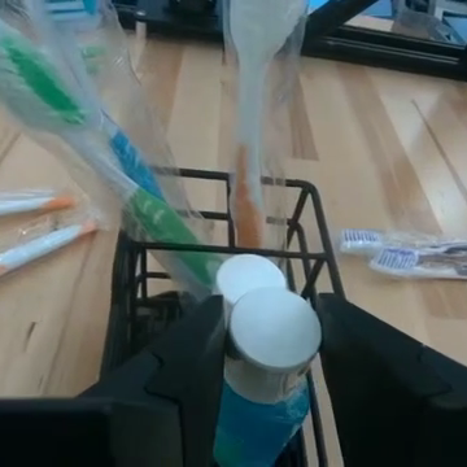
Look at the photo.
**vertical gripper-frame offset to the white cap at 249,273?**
up: 0.8 centimetres

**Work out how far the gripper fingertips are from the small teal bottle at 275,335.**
1.5 centimetres

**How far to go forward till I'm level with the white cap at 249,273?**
0.7 centimetres

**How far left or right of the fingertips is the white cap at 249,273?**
left: 0.6 centimetres

